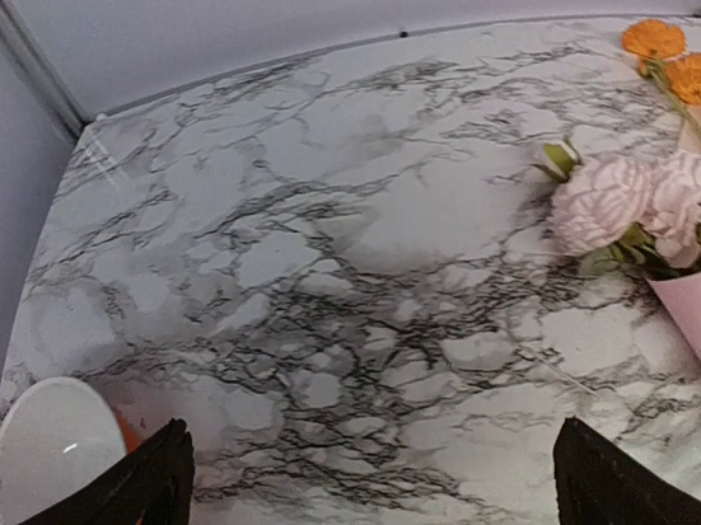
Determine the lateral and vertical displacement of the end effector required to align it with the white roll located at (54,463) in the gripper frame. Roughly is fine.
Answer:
19cm left and 12cm down
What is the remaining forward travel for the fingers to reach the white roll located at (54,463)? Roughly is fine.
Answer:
5cm
